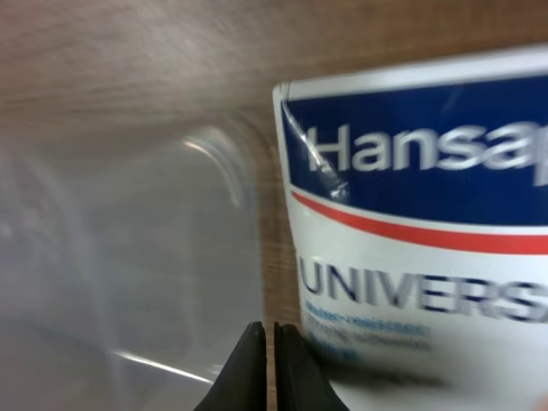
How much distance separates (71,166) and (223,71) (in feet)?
0.282

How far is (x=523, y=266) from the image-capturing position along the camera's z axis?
0.078 m

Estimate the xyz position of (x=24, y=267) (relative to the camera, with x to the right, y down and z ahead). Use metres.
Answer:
(-0.133, 0.033, 0.199)

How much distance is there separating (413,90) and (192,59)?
0.230ft

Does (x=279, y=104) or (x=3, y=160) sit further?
(x=3, y=160)

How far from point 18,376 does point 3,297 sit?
0.210 ft

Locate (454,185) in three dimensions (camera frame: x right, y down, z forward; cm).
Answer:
(4.0, -0.4, 8.0)

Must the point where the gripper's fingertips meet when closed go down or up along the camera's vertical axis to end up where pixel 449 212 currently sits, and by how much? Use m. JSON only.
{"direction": "up", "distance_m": 0.033}

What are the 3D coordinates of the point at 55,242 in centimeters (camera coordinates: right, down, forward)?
(-10.5, 1.8, 17.9)

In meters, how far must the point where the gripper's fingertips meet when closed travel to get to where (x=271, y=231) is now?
0.039

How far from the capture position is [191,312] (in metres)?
0.153

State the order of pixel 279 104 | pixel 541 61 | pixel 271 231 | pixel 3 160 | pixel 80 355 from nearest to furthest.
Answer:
pixel 541 61 < pixel 279 104 < pixel 271 231 < pixel 3 160 < pixel 80 355

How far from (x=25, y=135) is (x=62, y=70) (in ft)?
0.135

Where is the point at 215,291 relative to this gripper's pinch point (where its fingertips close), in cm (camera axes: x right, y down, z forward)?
(-2.4, -0.1, 4.9)

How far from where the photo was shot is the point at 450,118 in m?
0.078

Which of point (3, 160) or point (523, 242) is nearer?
point (523, 242)

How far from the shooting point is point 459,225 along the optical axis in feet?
0.266

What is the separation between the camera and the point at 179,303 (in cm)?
15.4

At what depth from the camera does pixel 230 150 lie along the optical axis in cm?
12.1

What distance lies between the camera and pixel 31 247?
18.9 centimetres

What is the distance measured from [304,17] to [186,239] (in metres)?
0.087

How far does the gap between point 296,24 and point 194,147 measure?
5.2 cm

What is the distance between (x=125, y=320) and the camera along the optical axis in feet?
0.571

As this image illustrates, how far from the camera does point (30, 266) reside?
0.195 m

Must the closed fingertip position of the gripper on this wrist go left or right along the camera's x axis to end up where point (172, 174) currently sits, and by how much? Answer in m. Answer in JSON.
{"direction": "left", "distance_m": 0.038}

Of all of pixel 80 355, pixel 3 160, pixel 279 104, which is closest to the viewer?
pixel 279 104

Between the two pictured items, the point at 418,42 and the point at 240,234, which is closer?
the point at 418,42
